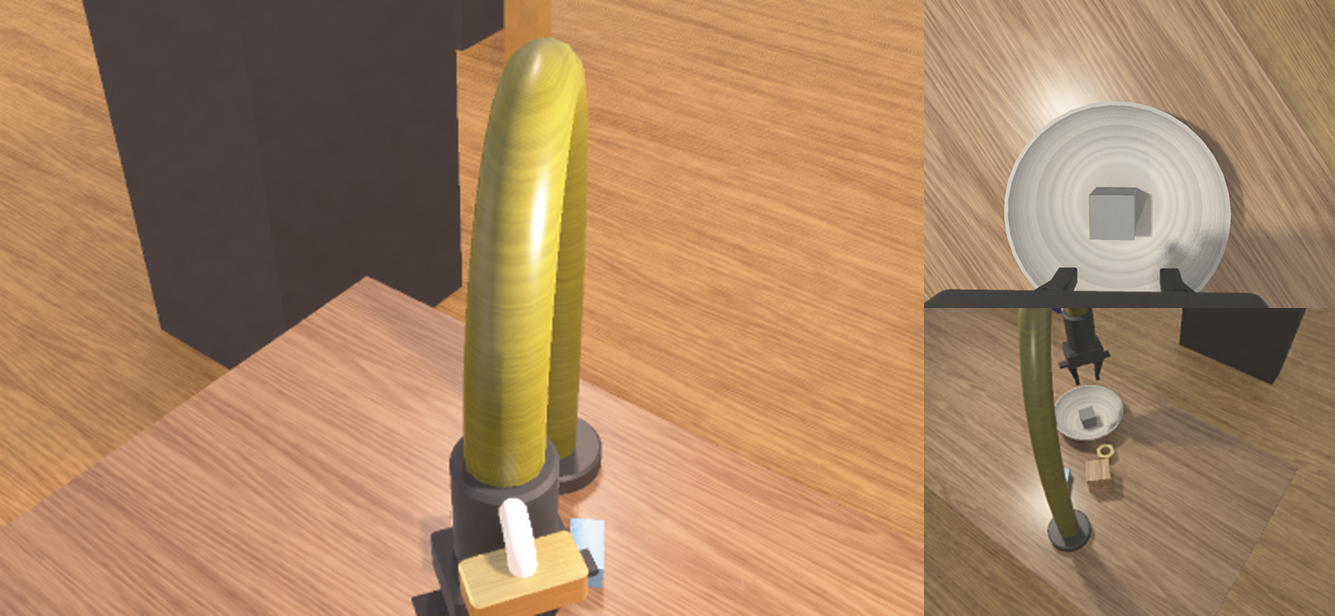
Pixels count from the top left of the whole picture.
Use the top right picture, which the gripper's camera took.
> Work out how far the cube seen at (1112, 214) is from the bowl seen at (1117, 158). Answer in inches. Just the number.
2.1
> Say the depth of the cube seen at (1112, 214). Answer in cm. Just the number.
23.8
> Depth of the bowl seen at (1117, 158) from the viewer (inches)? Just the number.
10.6
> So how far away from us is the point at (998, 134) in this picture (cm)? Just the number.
28.0
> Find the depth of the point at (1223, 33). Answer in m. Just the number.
0.261
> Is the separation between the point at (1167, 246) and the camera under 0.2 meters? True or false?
false
